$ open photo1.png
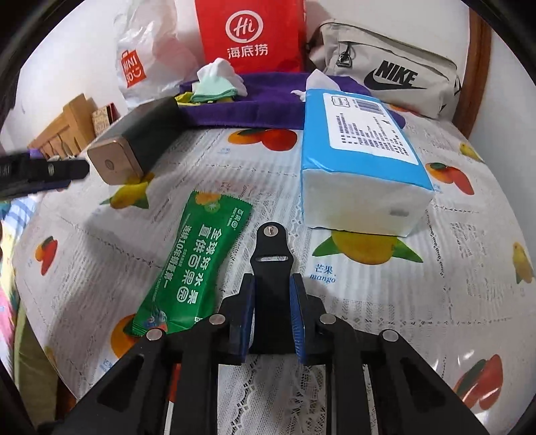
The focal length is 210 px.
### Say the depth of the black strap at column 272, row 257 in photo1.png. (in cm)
13.4 cm

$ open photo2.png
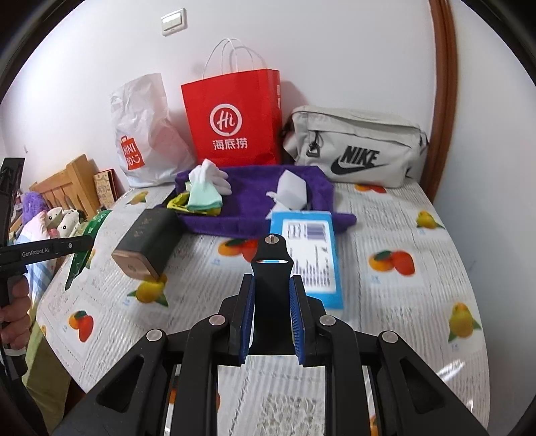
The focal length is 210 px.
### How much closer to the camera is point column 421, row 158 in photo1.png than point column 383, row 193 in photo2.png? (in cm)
23.8 cm

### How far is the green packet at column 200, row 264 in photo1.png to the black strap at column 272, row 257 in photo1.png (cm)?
4.8 cm

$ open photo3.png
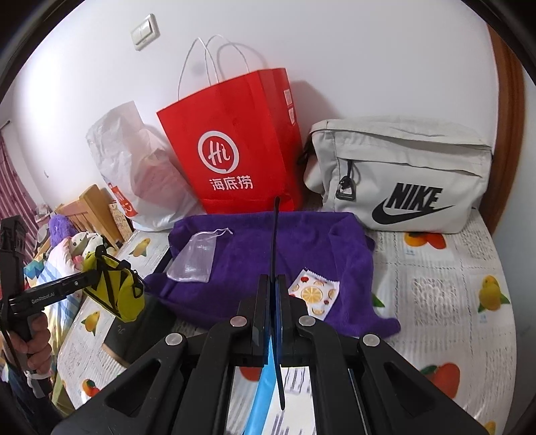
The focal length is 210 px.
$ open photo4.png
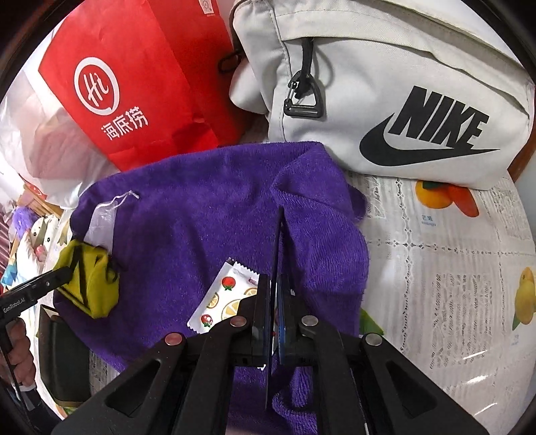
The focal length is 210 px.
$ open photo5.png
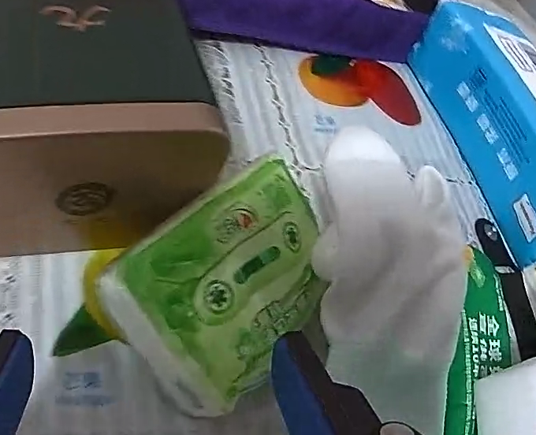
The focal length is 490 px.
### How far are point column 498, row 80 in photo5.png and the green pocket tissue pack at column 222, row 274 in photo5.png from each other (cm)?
20.1 cm

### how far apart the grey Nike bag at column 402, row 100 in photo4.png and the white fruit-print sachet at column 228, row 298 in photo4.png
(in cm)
18.9 cm

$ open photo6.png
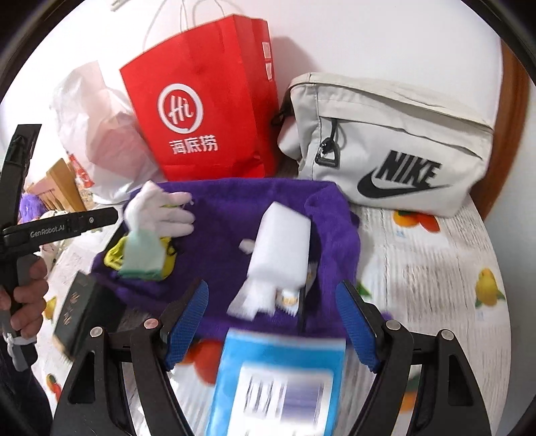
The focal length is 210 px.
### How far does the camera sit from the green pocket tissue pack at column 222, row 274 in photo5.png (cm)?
13.7 cm

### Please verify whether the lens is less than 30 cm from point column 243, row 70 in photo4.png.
Yep

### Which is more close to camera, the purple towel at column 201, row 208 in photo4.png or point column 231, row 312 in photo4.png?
Point column 231, row 312 in photo4.png

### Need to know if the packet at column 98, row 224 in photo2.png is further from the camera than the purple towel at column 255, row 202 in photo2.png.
Nope

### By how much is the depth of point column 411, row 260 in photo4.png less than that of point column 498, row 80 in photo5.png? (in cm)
10.7 cm

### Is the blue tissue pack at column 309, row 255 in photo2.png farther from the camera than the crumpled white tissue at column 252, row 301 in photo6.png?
Yep

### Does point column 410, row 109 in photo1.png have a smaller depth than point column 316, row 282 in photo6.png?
Nope

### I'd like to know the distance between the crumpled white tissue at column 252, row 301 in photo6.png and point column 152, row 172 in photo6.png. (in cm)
34.8 cm

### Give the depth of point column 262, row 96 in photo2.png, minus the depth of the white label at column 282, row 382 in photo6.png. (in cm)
28.7 cm

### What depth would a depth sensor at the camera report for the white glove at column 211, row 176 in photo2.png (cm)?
41.0 cm

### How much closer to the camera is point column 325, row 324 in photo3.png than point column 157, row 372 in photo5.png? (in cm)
5.8 cm

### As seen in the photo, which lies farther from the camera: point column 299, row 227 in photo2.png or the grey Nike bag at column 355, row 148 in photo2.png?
The grey Nike bag at column 355, row 148 in photo2.png

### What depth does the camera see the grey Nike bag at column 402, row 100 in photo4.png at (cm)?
10.1 cm

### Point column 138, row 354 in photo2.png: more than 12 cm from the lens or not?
Nope

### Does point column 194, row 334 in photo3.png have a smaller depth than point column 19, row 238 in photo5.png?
Nope

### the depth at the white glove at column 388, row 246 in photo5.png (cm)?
13.8 cm

